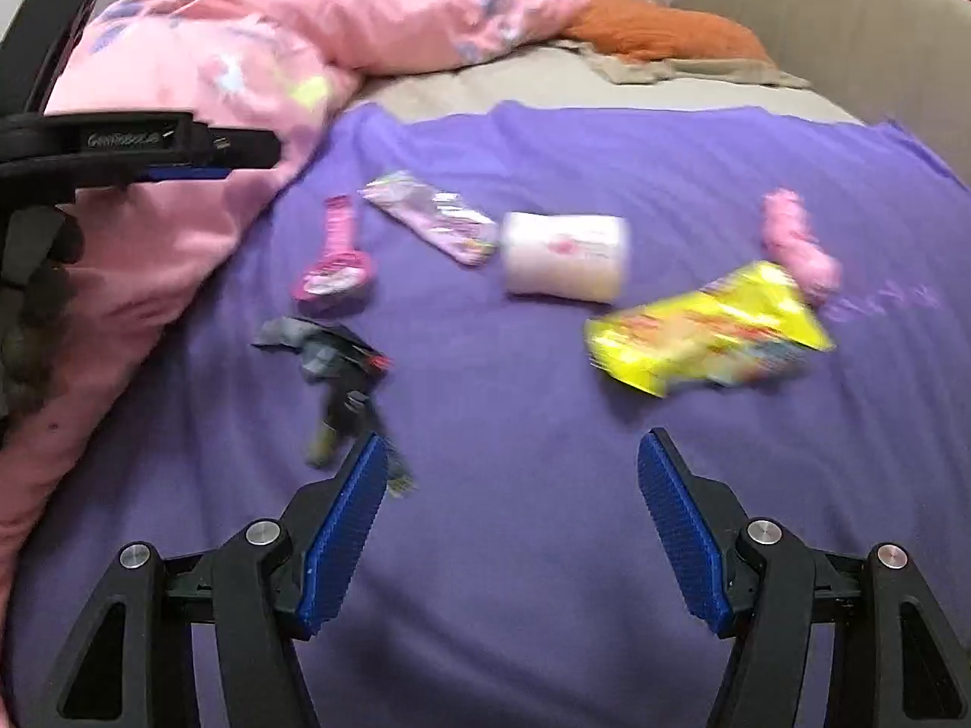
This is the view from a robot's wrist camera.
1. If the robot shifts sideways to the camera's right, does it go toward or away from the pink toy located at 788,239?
toward
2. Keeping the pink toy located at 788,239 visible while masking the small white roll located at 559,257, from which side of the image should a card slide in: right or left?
left
